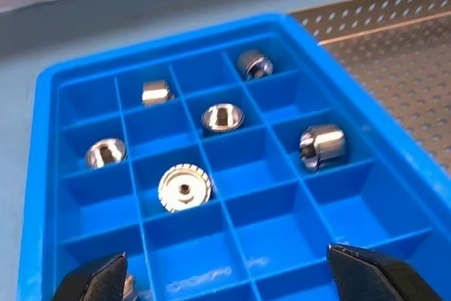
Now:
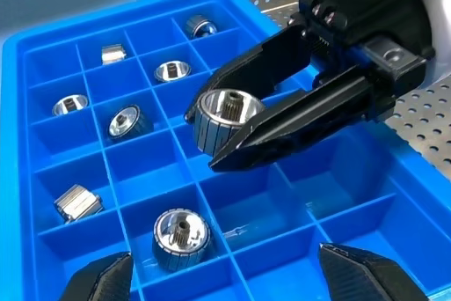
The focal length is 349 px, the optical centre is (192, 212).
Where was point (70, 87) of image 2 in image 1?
[107, 129]
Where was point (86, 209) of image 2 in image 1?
hidden
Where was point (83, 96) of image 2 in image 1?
[120, 141]
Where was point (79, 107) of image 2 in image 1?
[116, 157]
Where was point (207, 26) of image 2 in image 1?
[263, 63]
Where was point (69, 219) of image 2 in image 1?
hidden
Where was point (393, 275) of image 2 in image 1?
on the gripper
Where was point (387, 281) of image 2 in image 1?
on the gripper
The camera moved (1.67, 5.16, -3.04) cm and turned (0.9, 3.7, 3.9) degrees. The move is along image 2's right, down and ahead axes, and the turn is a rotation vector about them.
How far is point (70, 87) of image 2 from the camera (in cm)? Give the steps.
Same point in image 1: (107, 129)
Lens distortion: small
With the camera's turn undone = (107, 129) rotated by (-0.9, -3.7, -3.9) degrees = (78, 140)
Shift in y = 140 - 87 = 53 px
Pixels from centre = 140 - 212 = -72 px
Depth = (focal length * move down - pixels from centre * move ahead) / shift = (349 * 5.16 - (-72) * (-3.04)) / 53 = (1800.84 - 218.88) / 53 = 1581.96 / 53 = 29.8 cm
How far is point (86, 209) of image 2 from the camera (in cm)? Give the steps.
Same point in image 1: hidden, so can't triangulate
Depth by eye ≈ 21.9 cm
